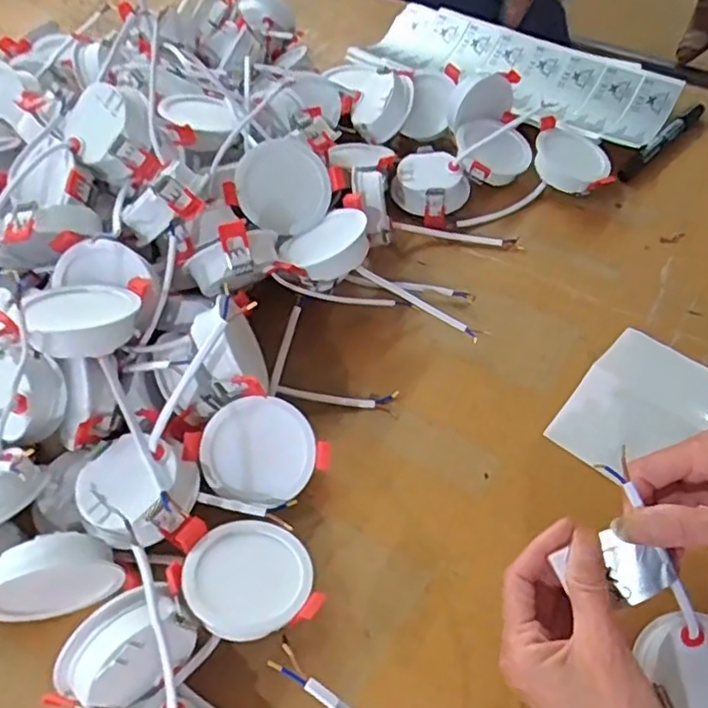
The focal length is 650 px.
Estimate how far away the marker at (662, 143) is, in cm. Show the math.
Edges: (618, 179), (703, 104)
True size across the line of sight ~ 10.9 cm
Size in the image = sqrt((703 - 618)**2 + (179 - 104)**2) = 113 px
Distance = focal length * true size / size in the image = 650 * 10.9 / 113 = 62.7 cm
